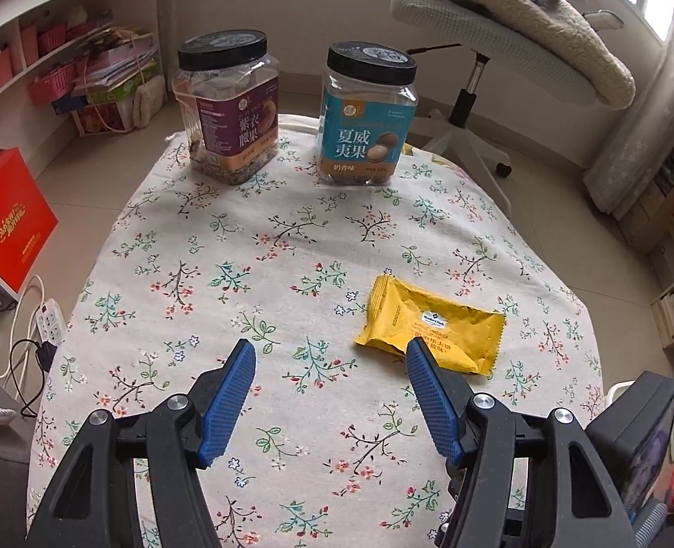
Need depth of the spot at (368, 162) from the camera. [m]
0.312
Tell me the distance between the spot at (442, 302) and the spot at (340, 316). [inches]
3.7
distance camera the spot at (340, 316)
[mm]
250
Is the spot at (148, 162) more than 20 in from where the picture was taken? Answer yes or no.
yes
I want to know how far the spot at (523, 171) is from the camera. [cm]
99.1
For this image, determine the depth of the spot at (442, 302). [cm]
25.4
